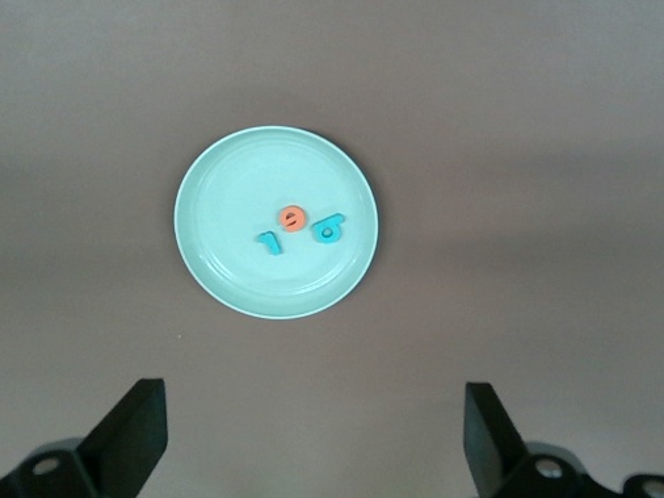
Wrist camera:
### How far must the arm move sideways so the gripper is aligned with the blue plate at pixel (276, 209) (m)? No need to be exact. Just the number. Use signs: + is right.
-0.06

### What up/down adjustment of the end effector, in its own frame, centers it on the blue plate (m)? No need to be exact. Just the number. Count down as positive.
-0.02

### Distance the end effector must still advance to draw level with the blue plate (m)? No need to be exact. Just the number.
0.36

